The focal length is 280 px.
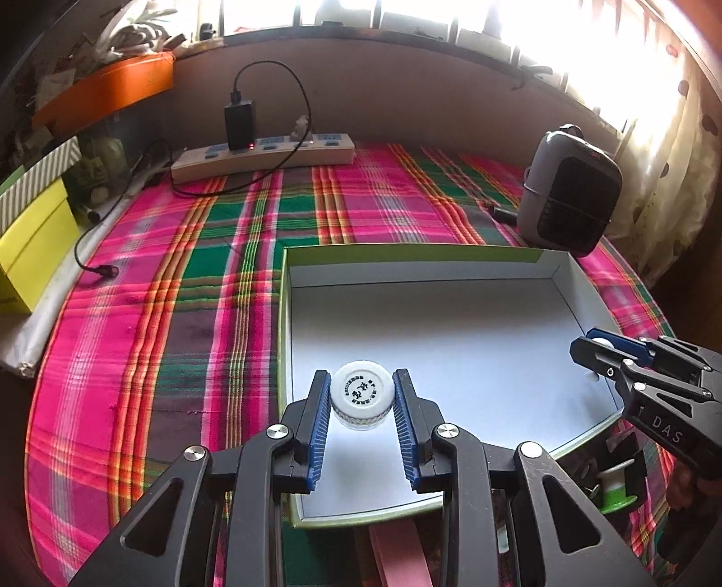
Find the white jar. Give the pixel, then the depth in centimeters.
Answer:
(361, 396), 10.5 centimeters

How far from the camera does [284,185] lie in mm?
288

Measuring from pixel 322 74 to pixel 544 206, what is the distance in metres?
0.40

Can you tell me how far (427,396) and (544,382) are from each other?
0.293ft

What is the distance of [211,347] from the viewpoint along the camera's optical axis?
15.3 cm

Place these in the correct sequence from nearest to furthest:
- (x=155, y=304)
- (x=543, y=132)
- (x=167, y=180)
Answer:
(x=155, y=304) < (x=167, y=180) < (x=543, y=132)

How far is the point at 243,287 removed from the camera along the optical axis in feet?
0.60

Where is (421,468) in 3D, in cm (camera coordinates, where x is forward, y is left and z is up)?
(6.6, -1.7, -4.5)

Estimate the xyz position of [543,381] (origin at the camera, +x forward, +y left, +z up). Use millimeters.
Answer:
(155, -124, -51)

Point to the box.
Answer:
[451, 270]

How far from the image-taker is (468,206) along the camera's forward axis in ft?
0.97

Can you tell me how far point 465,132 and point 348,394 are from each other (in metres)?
0.54

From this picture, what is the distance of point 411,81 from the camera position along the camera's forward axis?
0.36 m

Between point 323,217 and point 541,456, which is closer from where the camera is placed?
point 541,456

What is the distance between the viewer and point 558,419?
0.14 m

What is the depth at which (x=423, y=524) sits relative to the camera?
10.2 cm

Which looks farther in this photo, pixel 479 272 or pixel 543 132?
pixel 543 132

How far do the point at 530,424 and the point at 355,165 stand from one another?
35.0cm

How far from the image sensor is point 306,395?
0.14m
